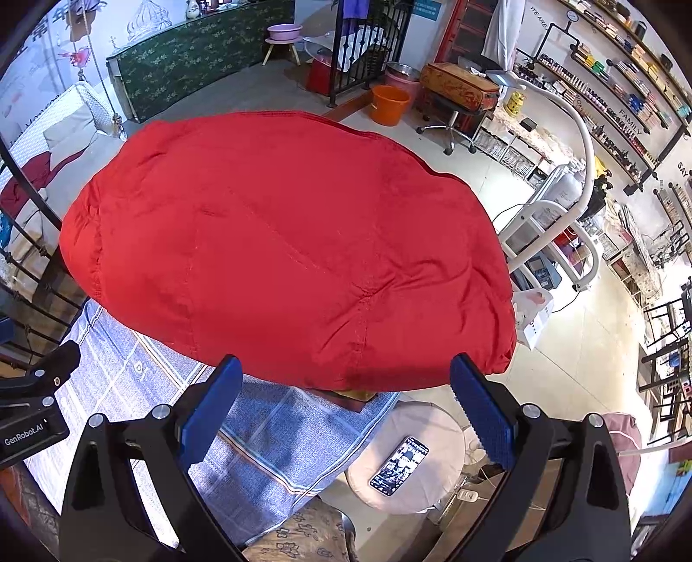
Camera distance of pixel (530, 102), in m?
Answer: 1.466m
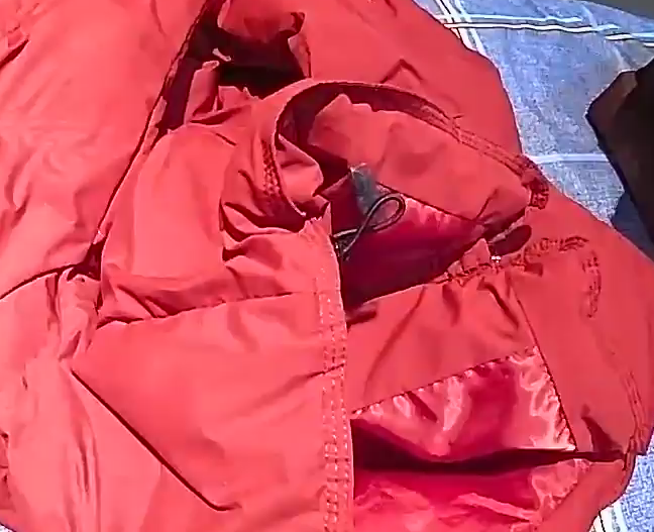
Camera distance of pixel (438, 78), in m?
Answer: 0.406m
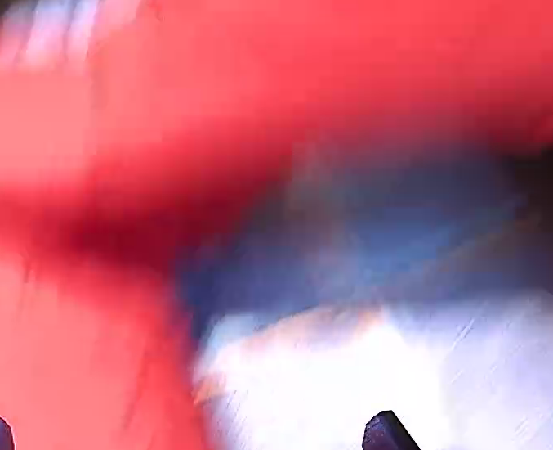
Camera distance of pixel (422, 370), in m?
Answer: 0.276m
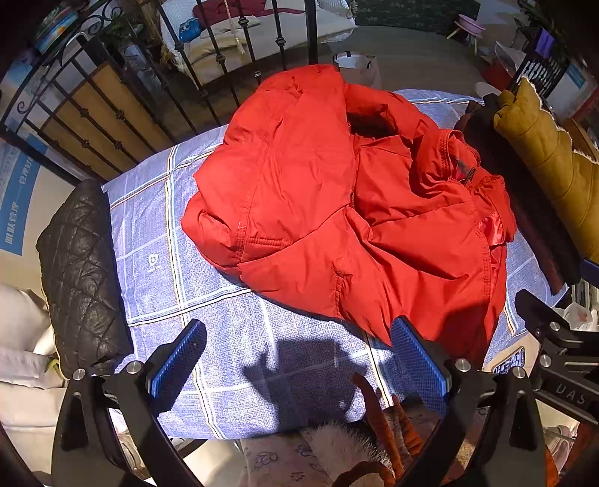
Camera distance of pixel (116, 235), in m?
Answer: 0.470m
